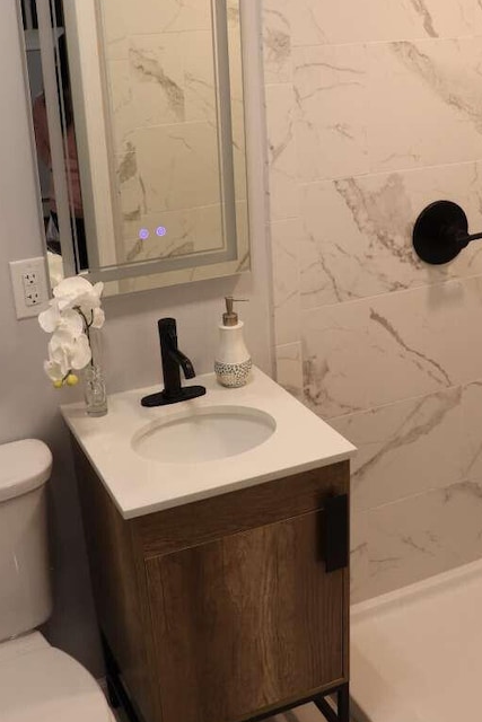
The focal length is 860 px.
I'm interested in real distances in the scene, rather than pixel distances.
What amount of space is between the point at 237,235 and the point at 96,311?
40 centimetres

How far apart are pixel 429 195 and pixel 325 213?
31 centimetres

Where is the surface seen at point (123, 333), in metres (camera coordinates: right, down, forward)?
(-0.28, -0.07, 2.02)

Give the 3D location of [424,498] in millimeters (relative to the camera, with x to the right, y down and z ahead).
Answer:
(541, 403, 2538)

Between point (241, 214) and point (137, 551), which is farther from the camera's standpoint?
point (241, 214)

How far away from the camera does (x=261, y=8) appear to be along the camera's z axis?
191 centimetres

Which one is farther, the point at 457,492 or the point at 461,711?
the point at 457,492

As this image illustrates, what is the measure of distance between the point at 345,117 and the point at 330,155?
98mm

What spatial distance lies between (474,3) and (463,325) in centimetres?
85

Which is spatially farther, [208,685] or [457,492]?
[457,492]

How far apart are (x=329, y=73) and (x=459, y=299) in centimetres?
74

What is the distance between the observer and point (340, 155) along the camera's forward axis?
2.10 meters

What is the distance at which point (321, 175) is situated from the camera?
6.88 ft

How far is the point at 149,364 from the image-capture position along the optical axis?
6.81 feet

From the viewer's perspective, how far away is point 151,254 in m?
1.95

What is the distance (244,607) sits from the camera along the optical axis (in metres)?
1.77

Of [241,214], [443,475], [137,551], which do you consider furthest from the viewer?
[443,475]

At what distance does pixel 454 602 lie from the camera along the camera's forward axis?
2.57 m

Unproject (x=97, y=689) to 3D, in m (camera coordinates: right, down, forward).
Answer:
(-0.28, 0.65, 1.72)

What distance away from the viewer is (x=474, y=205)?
2299 mm

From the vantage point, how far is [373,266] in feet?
7.34

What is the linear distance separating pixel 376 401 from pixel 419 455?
0.80 feet

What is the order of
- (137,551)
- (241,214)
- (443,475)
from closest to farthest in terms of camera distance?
(137,551) < (241,214) < (443,475)
